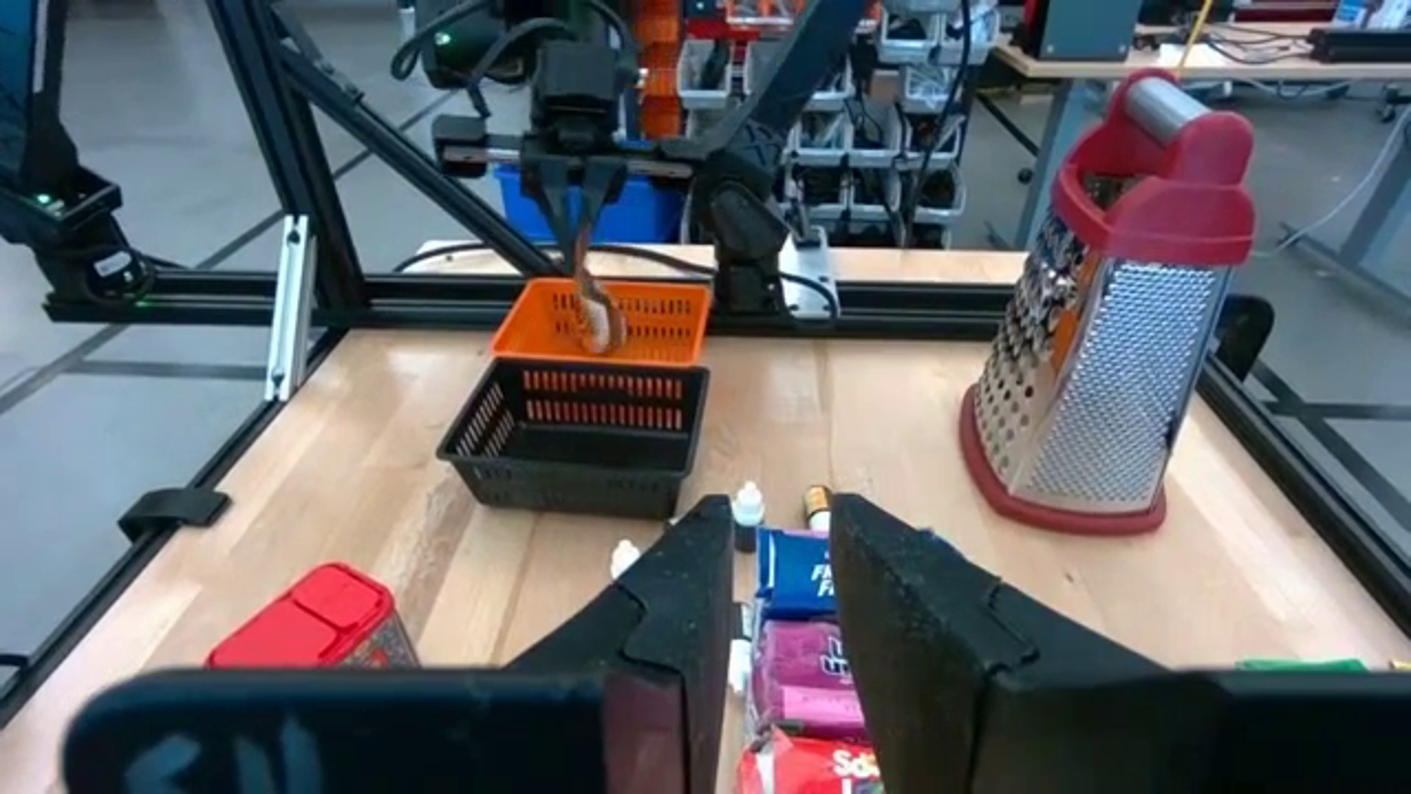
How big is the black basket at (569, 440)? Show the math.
True size ≈ 16.7 cm
Edges: (451, 432), (696, 444)
Size in pixels = √((696 − 451)² + (444 − 432)²) = 245 px
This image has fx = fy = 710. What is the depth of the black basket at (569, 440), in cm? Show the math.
Depth = focal length × true size ÷ size in pixels = 710 × 16.7 ÷ 245 = 48.4 cm
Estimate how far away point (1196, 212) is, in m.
0.342
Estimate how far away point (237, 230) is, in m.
2.849
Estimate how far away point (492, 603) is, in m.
0.407
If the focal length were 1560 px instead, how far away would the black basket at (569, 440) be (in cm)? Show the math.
Depth = focal length × true size ÷ size in pixels = 1560 × 16.7 ÷ 245 = 106.3 cm
